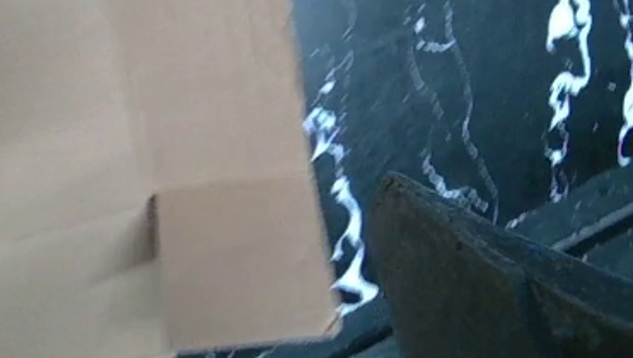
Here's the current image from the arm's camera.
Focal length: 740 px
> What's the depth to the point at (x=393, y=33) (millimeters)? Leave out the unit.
291
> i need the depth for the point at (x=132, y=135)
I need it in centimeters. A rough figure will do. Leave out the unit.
25
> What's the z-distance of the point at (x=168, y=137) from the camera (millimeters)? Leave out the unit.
260
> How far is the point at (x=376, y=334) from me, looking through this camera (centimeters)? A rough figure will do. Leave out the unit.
34
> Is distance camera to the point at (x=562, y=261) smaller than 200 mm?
Yep.
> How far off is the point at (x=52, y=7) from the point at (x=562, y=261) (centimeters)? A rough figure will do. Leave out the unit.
18
